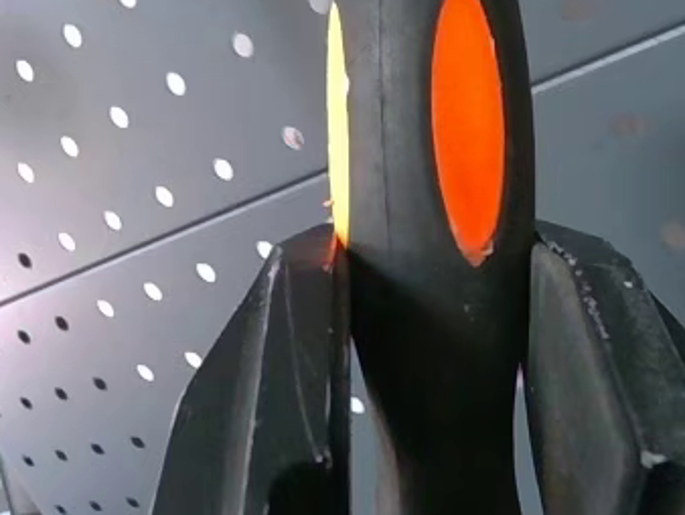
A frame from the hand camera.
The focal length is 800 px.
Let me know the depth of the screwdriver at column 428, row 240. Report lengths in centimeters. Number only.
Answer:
8.8
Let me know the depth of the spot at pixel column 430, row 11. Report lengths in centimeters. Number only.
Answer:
8.5
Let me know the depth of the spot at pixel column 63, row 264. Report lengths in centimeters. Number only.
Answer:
27.4
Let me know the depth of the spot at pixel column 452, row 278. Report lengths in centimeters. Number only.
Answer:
8.8
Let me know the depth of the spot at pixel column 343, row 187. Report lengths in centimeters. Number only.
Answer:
9.2
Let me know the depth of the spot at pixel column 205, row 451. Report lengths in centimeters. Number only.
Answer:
6.9
